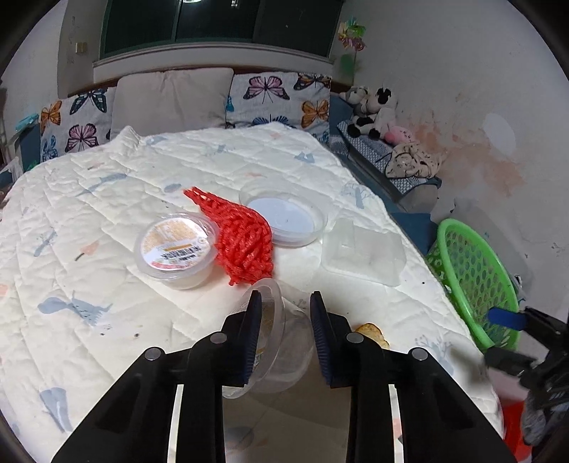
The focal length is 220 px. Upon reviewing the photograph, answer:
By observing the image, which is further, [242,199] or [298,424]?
[242,199]

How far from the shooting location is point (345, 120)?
116.2cm

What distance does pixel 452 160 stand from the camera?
2.529 ft

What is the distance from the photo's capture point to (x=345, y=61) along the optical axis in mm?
1127

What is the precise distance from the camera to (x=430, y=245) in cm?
77.6

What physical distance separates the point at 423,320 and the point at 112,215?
353 millimetres

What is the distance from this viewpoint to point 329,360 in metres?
0.070

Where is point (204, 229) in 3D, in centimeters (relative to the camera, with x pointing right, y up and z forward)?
(-6.1, 1.0, 16.2)

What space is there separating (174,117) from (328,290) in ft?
3.193

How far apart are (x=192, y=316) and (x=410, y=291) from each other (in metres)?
0.207

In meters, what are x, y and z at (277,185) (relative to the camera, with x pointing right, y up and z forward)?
(-0.008, 0.076, 0.285)

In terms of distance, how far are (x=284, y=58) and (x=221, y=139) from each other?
1.649m

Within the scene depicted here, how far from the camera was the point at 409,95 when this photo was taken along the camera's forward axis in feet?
2.921

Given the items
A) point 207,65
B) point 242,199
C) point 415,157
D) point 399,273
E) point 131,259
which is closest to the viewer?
point 131,259

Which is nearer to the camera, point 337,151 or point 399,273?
point 399,273

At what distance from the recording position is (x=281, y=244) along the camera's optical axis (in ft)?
0.693

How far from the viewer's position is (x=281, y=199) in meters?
0.262

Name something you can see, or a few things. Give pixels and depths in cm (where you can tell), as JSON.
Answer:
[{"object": "round lidded tub", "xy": [176, 249], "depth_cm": 14.6}, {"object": "shallow clear lid", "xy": [285, 221]}, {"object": "crumpled red mesh net", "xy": [242, 239]}, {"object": "clear plastic cup", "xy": [274, 342]}, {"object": "bed", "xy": [107, 199], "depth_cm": 21.0}]
